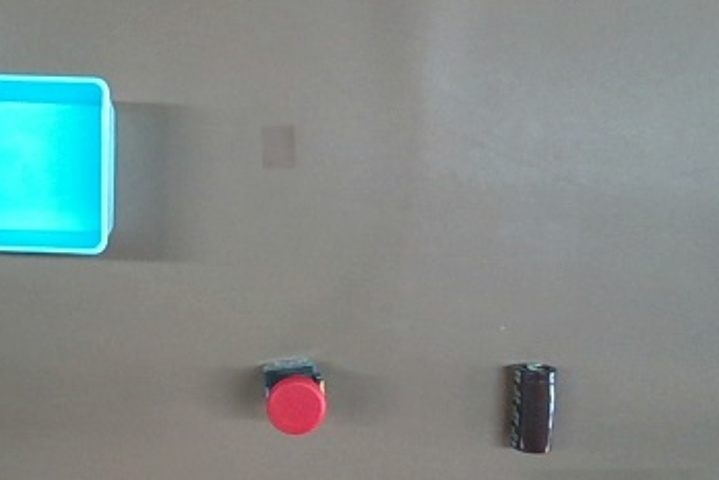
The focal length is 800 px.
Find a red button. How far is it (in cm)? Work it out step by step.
Pixel: (298, 400)
Edges: (267, 412), (325, 398)
Span in pixels = √((325 - 267)² + (412 - 398)²) = 60 px
Real span ≈ 3.9 cm
Distance = focal length × real span / span in pixels = 800 × 3.9 / 60 = 52.0 cm
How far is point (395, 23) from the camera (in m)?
0.560
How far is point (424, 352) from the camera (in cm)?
59.1
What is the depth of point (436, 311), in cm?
58.8
